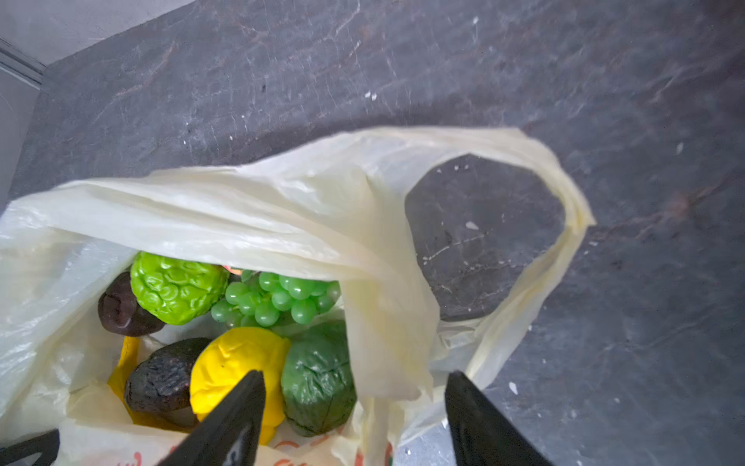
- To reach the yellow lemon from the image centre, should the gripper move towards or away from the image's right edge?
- Away from
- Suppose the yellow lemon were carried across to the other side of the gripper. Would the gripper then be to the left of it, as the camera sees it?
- Yes
